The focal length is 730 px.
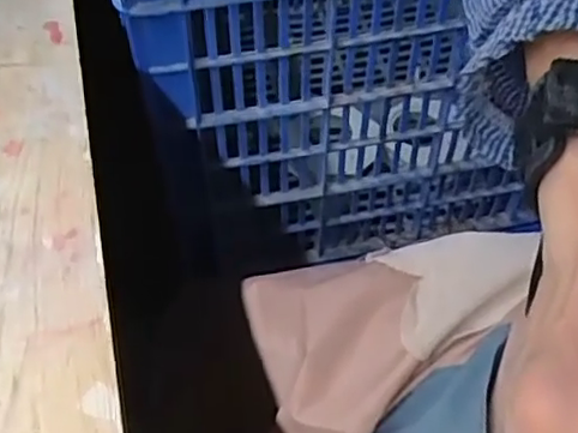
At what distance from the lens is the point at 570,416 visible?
0.178 metres

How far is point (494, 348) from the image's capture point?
424 mm

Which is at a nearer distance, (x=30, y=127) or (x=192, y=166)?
(x=30, y=127)

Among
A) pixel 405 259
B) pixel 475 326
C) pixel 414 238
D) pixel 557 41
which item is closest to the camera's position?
pixel 557 41

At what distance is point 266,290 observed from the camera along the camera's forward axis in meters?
0.528

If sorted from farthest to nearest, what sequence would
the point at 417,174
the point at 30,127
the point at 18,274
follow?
the point at 417,174
the point at 30,127
the point at 18,274

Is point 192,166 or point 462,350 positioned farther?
point 192,166

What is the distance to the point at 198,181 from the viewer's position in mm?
686

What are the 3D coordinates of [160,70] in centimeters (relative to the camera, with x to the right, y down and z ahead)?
(-10.0, -11.3, 56.0)

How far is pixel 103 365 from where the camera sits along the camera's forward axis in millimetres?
324

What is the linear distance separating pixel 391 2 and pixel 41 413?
39.9cm

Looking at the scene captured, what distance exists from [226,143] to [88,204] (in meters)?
0.281

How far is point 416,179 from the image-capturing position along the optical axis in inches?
29.24

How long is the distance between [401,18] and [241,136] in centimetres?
17.1

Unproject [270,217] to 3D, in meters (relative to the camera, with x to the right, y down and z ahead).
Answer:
(-0.019, 0.001, 0.751)

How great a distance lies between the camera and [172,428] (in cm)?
69.5

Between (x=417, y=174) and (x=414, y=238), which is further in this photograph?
(x=414, y=238)

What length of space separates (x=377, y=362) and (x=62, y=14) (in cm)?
30.3

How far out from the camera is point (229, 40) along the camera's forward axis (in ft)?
1.836

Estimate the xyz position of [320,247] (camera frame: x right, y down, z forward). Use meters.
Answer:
(0.035, 0.034, 0.826)

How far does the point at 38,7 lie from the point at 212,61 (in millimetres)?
141

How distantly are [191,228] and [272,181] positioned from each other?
9.5 cm

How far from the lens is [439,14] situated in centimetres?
58.0
